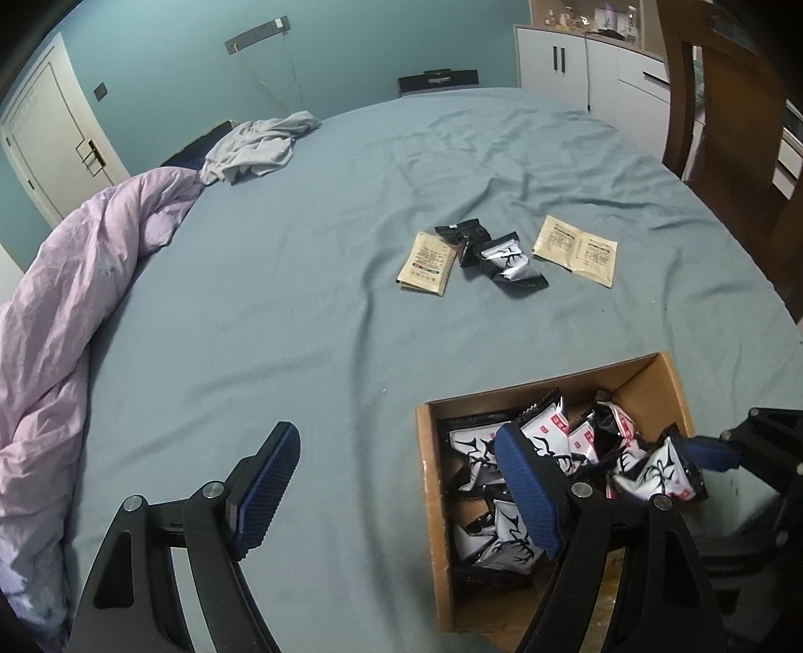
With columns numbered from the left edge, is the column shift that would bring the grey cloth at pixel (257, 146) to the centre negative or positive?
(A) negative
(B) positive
B
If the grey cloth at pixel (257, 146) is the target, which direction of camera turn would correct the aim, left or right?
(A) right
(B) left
B
